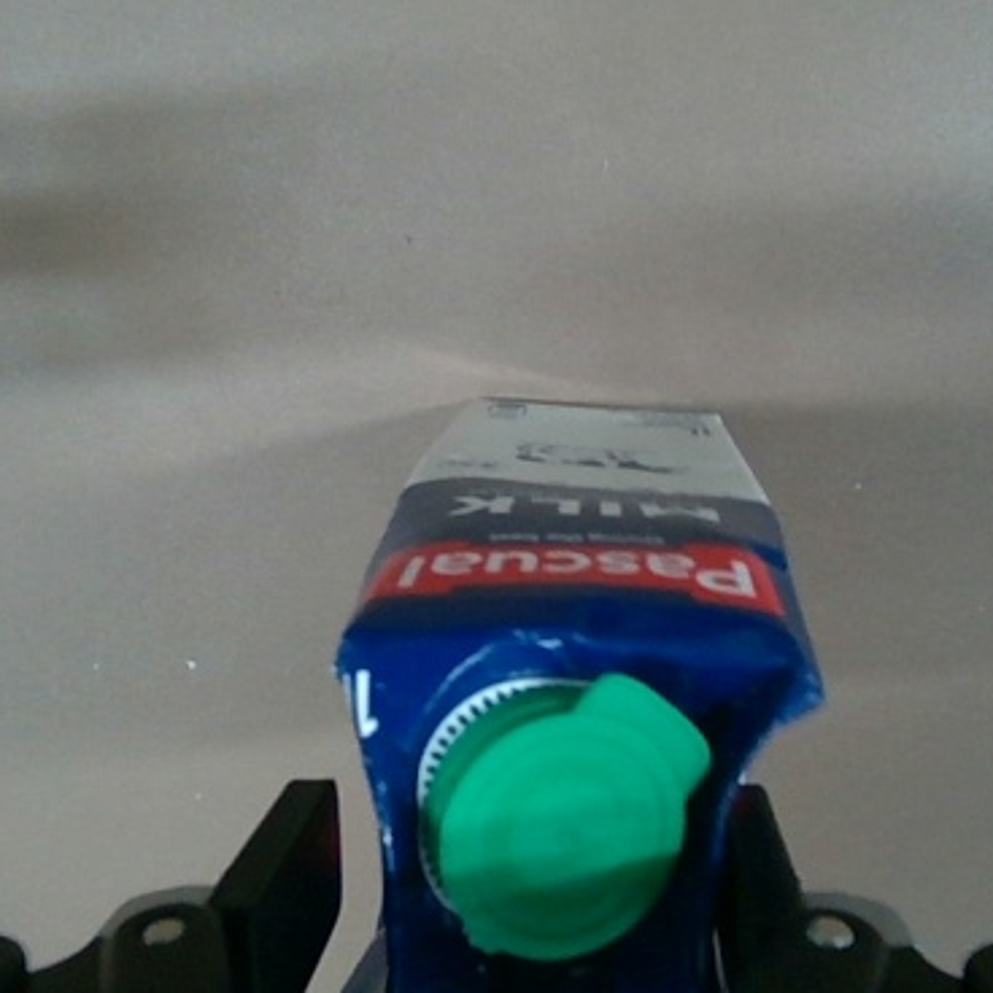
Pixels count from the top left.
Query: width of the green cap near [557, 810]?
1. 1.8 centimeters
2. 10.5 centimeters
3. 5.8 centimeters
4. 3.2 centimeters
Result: 4
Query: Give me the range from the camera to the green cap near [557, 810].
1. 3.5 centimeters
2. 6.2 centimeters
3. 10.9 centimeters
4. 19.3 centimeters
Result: 3
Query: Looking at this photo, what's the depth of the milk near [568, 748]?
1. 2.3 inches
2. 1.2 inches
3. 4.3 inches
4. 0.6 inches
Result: 3
